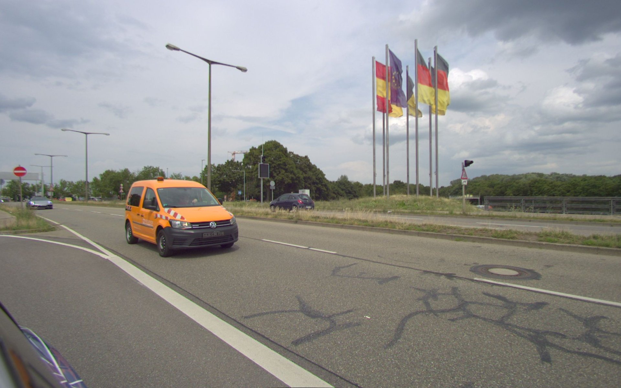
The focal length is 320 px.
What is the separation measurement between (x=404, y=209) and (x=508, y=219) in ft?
33.7

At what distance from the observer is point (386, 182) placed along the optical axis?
4011 centimetres

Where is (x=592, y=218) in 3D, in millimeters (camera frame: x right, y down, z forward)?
(15012, 1284, 16908)

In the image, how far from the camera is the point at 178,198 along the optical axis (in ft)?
33.3

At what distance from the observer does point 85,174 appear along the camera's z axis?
45794mm

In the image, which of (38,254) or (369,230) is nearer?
(38,254)

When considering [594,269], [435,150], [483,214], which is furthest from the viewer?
[435,150]

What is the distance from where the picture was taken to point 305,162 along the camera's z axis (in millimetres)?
71673

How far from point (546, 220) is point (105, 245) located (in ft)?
66.6

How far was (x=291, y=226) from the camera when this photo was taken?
43.7 feet

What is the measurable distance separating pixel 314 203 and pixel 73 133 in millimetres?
40873

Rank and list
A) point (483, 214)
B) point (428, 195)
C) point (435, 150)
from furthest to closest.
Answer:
point (428, 195) > point (435, 150) > point (483, 214)

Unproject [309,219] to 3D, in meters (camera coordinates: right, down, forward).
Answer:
(0.15, 1.10, 13.65)

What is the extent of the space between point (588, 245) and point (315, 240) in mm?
6283

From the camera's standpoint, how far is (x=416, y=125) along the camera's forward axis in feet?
128

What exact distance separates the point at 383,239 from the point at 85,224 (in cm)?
1543

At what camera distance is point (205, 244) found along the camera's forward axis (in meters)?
9.05

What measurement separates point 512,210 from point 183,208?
18.6 metres

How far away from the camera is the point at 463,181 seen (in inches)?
828

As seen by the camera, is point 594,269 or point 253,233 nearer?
point 594,269

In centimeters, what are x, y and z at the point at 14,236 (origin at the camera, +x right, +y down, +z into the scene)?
(-1081, 157, 1198)

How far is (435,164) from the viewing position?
1596 inches

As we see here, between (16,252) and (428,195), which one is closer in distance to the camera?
(16,252)
